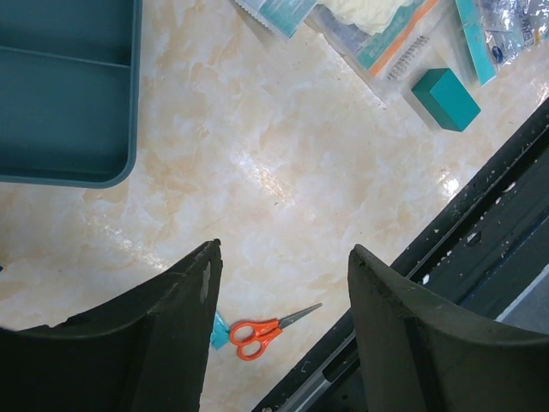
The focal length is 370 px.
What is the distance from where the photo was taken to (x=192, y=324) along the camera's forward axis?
4.16 inches

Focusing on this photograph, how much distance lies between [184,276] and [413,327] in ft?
0.202

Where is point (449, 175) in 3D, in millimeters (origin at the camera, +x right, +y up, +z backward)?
(166, 29, -348)

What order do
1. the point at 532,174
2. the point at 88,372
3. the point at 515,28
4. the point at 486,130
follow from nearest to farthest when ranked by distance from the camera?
1. the point at 88,372
2. the point at 515,28
3. the point at 486,130
4. the point at 532,174

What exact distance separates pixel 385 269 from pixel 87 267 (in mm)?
254

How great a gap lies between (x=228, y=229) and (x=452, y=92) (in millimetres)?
213

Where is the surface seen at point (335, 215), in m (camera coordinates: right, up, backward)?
(0.055, -0.008, -0.330)

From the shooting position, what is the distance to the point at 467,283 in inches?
15.33

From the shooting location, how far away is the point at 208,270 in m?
0.125

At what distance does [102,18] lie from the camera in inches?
9.50

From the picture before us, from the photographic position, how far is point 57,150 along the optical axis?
0.841 feet

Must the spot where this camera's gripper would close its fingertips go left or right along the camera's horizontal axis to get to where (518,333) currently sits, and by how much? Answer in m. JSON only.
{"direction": "right", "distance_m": 0.039}

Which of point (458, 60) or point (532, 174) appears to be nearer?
point (458, 60)

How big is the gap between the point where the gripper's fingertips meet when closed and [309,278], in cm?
20.2

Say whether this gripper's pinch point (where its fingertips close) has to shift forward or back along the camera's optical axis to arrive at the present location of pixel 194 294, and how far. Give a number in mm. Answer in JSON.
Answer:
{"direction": "back", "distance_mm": 43}

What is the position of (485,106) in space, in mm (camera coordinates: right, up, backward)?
(194, 91, -335)

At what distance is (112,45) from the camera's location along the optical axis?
247mm

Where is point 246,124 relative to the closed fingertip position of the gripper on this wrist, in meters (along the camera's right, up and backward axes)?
(-0.024, 0.082, -0.138)

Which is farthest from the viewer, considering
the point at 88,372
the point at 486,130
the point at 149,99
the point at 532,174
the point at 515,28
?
the point at 532,174

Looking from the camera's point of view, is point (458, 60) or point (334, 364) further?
point (334, 364)

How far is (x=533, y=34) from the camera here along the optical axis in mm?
308

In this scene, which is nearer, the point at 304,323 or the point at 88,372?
the point at 88,372

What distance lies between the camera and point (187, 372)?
0.101 meters

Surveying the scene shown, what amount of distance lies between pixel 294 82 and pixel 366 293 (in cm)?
21.3

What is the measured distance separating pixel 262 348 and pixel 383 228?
0.528 ft

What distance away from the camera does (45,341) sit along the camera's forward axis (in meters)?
0.043

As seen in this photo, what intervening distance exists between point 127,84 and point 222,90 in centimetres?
6.6
